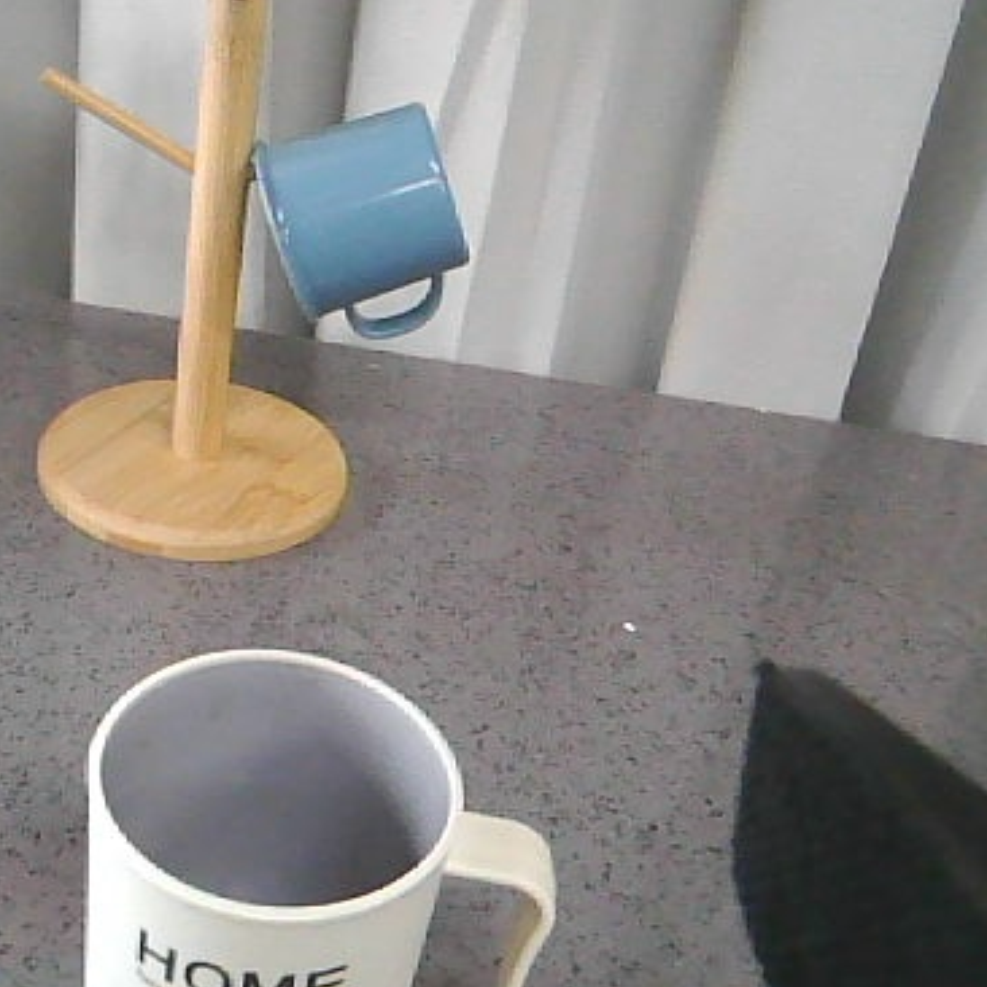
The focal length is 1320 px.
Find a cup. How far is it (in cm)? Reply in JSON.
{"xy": [281, 823], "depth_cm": 35.1}
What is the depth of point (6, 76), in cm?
68.3
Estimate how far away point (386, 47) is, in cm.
63.7
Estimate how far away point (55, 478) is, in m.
0.544
